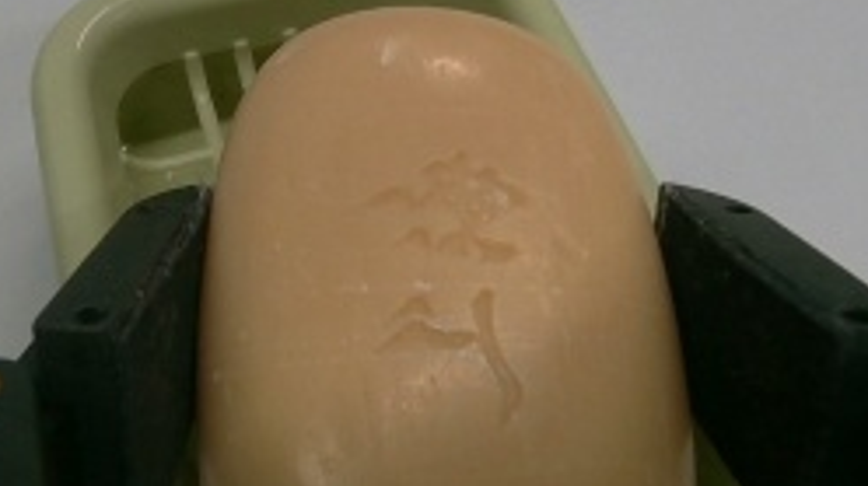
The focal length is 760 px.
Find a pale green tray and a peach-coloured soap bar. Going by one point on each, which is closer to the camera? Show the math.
Pale green tray: pixel (159, 47), depth ≈ 12.6 cm
Peach-coloured soap bar: pixel (449, 442), depth ≈ 7.0 cm
Depths: 7.0 < 12.6
Answer: peach-coloured soap bar
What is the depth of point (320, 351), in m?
0.074
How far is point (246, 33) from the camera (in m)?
0.130
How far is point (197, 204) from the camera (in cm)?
9.2
